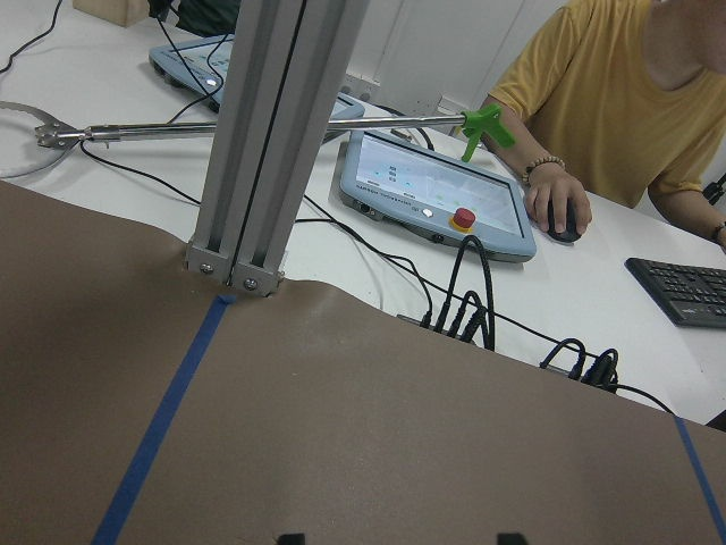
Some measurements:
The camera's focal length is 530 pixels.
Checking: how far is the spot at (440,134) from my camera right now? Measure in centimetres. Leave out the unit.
103.9

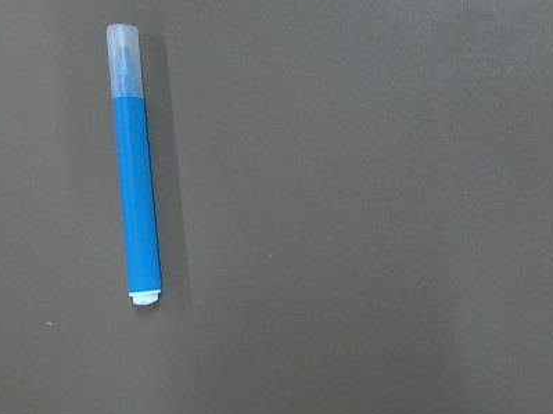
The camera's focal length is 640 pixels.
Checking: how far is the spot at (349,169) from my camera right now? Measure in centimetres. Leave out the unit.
29.3

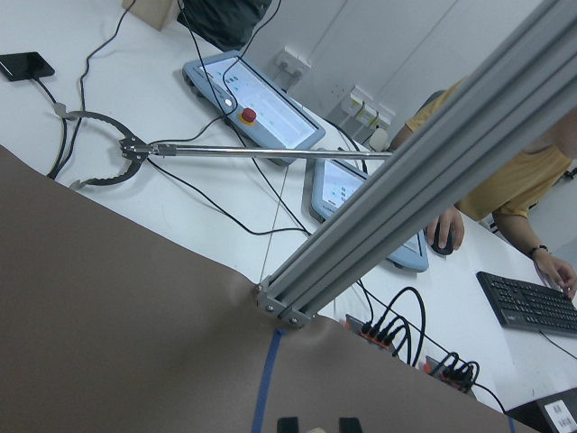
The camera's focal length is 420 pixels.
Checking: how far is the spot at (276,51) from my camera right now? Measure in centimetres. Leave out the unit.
223.5

